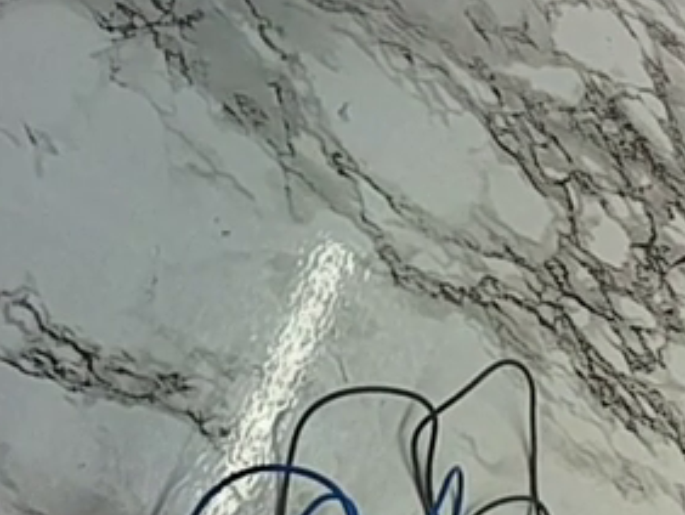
Depth reading at point column 351, row 110 in cm? Answer in a sentence.

The camera is separated from point column 351, row 110 by 29.3 cm.

What's the range from the camera to point column 248, row 436 in cm? Answer in a sentence.

From the lens, point column 248, row 436 is about 24.7 cm away.

Work out how far point column 146, row 365 is from the camera's viewpoint. I need it in cm. Answer in a sentence.

Point column 146, row 365 sits 24.1 cm from the camera.

